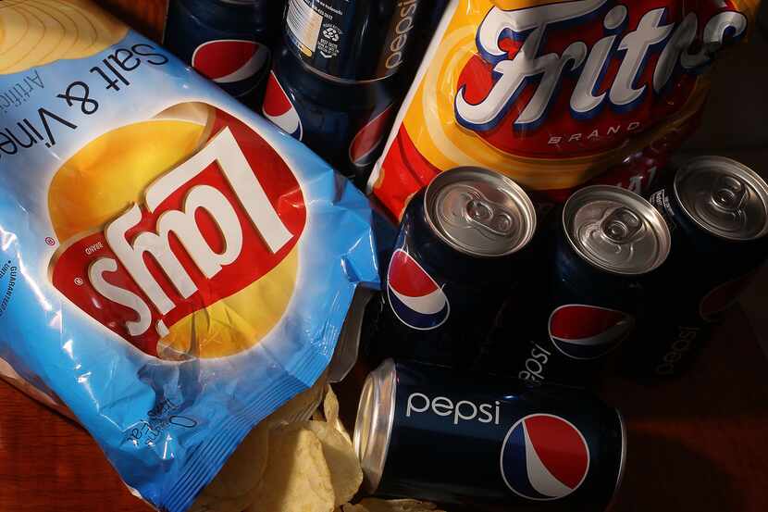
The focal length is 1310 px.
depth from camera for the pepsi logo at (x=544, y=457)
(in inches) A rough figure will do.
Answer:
about 22 inches
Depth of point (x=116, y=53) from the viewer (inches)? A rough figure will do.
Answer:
about 25 inches
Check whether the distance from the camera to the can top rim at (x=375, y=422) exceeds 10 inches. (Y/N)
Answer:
Y
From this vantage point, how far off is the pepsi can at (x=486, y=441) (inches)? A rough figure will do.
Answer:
about 22 inches
